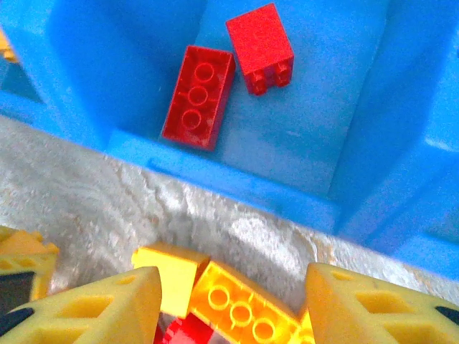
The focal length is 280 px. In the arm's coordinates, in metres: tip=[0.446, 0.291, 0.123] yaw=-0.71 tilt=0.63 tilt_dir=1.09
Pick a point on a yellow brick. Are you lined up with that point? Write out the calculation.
Yellow brick: pixel (168, 275)
Where the gripper would land, going straight down: (257, 249)
Error right in the picture ≈ -0.051 m
Error up in the picture ≈ -0.012 m
Picture right, in the arm's axes = (cos(yaw), sin(yaw)) = (cos(-0.71), sin(-0.71)) = (0.758, -0.652)
Picture up, in the arm's axes = (-sin(yaw), cos(yaw)) = (0.652, 0.758)
Move = error right × picture right + error up × picture up = -0.051 × (0.758, -0.652) + (-0.012) × (0.652, 0.758) = (-0.046, 0.024) m
Target = tip + move = (0.446, 0.291) + (-0.046, 0.024) = (0.400, 0.315) m
Distance to move = √((-0.046)² + 0.024²) = 0.052 m
Lined up (within 0.02 m)? 0.052 ≥ 0.02, so no
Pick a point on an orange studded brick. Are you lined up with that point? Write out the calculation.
Orange studded brick: pixel (240, 309)
Where the gripper would land, going straight down: (257, 249)
Error right in the picture ≈ -0.010 m
Error up in the picture ≈ -0.033 m
Picture right, in the arm's axes = (cos(yaw), sin(yaw)) = (cos(-0.71), sin(-0.71)) = (0.758, -0.652)
Picture up, in the arm's axes = (-sin(yaw), cos(yaw)) = (0.652, 0.758)
Move = error right × picture right + error up × picture up = -0.010 × (0.758, -0.652) + (-0.033) × (0.652, 0.758) = (-0.029, -0.018) m
Target = tip + move = (0.446, 0.291) + (-0.029, -0.018) = (0.417, 0.273) m
Distance to move = √((-0.029)² + (-0.018)²) = 0.034 m
Lined up (within 0.02 m)? 0.034 ≥ 0.02, so no
